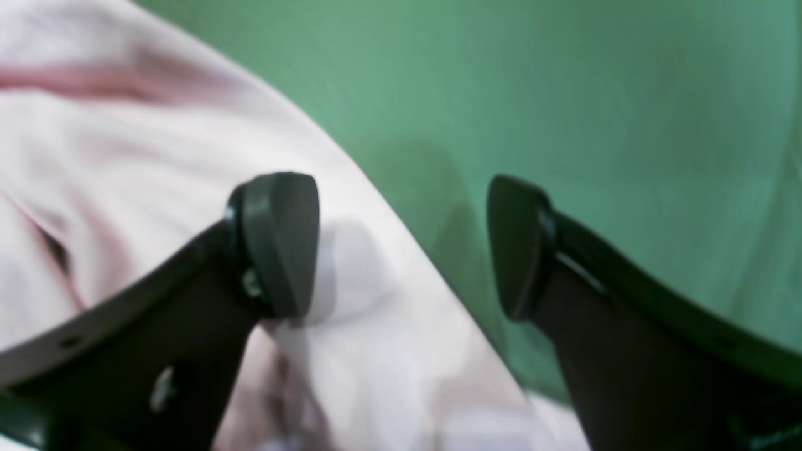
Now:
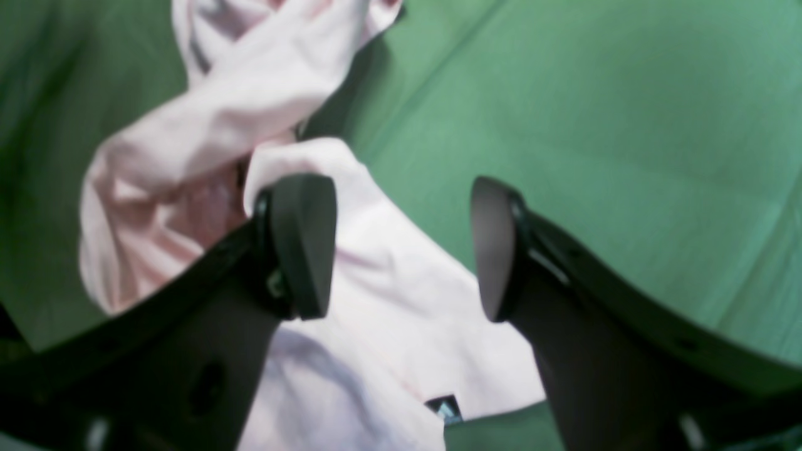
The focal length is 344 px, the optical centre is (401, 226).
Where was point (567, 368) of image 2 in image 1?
on the gripper
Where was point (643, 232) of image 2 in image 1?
[498, 321]
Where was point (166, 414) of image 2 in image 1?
on the gripper
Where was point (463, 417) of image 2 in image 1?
out of view
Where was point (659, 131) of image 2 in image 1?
[488, 126]
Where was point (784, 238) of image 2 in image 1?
[761, 252]
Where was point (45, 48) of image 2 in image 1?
out of view
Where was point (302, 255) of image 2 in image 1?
on the gripper
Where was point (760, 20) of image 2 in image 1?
out of view
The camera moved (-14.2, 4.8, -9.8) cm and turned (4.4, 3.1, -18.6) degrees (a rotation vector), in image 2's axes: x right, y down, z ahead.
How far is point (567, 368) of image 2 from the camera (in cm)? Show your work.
Same point in image 1: it moves with the camera, so can't triangulate
Depth by eye ≈ 7.2 cm
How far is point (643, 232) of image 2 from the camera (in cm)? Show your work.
Same point in image 1: (498, 321)
Lens distortion: small
Corrected for the turn = (498, 321) rotated by (-4.4, -3.1, 18.6) degrees = (441, 372)
Parallax in x = 441 − 643 = -202 px
Pixels from centre = 441 − 401 = 40 px
Depth = (focal length × move right − pixels from centre × move ahead) ÷ parallax = (344 × (-14.2) − 40 × (-9.8)) ÷ (-202) = (-4884.8 − (-392)) ÷ (-202) = -4492.8 ÷ (-202) = 22.2 cm
